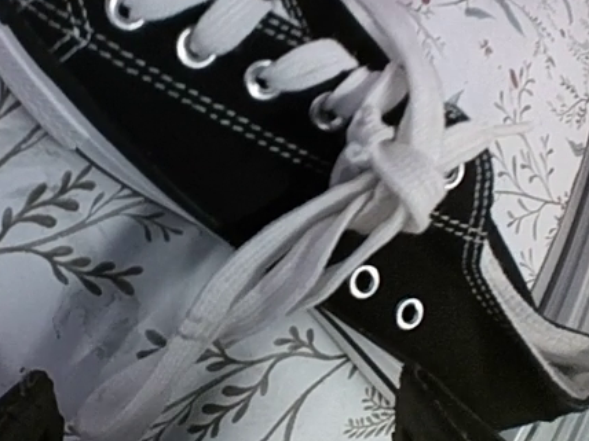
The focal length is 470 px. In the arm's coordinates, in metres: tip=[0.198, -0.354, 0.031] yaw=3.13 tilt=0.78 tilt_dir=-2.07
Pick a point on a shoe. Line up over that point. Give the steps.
Shoe: pixel (252, 92)
Going straight down, the gripper lands at: (184, 374)
Gap right in the image ≈ 0.002 m
Gap up in the image ≈ 0.068 m
Image right, in the arm's axes = (cos(yaw), sin(yaw)) = (cos(3.13), sin(3.13)) = (-1.000, 0.012)
Image up, in the arm's axes = (-sin(yaw), cos(yaw)) = (-0.012, -1.000)
Move = gap right × image right + gap up × image up = 0.002 × (-1.000, 0.012) + 0.068 × (-0.012, -1.000) = (-0.003, -0.068) m
Target = tip + move = (0.198, -0.354) + (-0.003, -0.068) = (0.195, -0.422) m
Length of the move = √((-0.003)² + (-0.068)²) = 0.068 m
Lined up already (within 0.02 m)? 0.068 ≥ 0.02, so no
